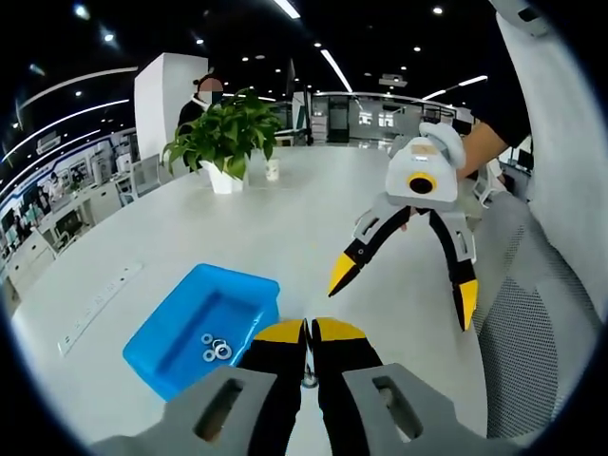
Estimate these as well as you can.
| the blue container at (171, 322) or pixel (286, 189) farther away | pixel (286, 189) |
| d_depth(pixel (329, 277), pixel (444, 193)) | 13 cm |
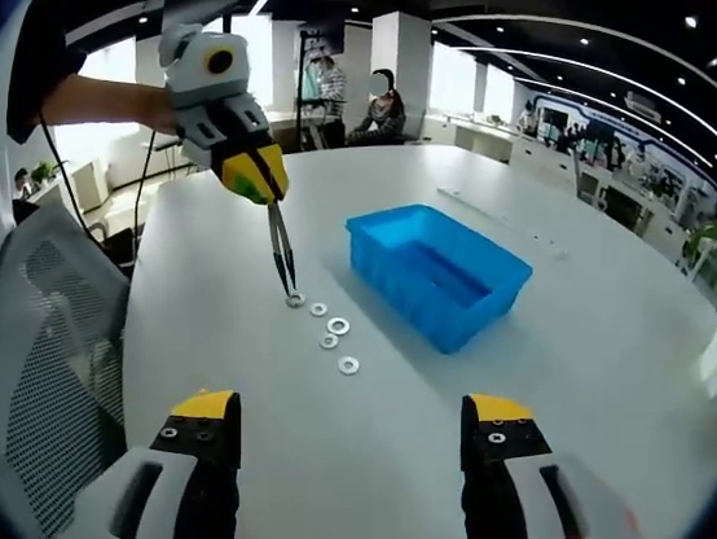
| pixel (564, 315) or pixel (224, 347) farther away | pixel (564, 315) |
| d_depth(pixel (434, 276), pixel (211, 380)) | 12 cm |
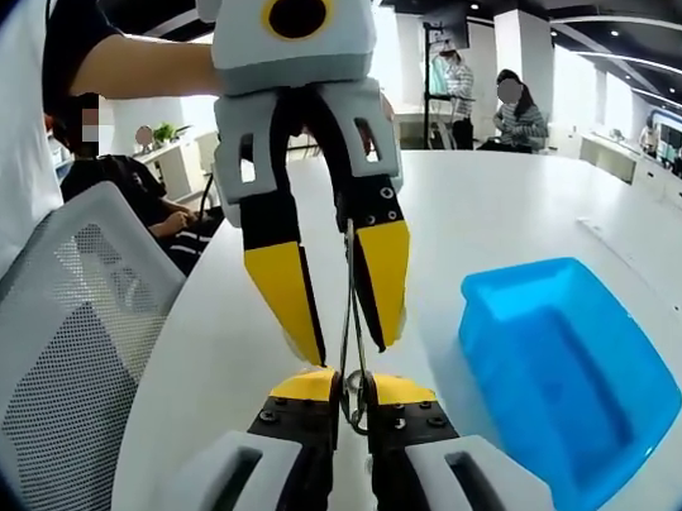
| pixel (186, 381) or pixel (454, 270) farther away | pixel (454, 270) |
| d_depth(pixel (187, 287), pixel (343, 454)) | 14 cm |
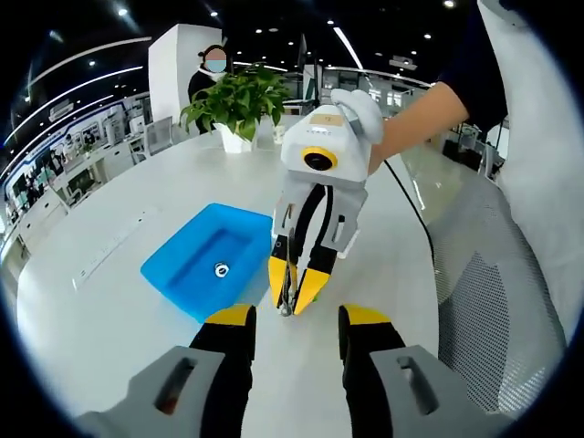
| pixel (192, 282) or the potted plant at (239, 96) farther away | the potted plant at (239, 96) |
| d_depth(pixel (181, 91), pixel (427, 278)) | 183 cm |
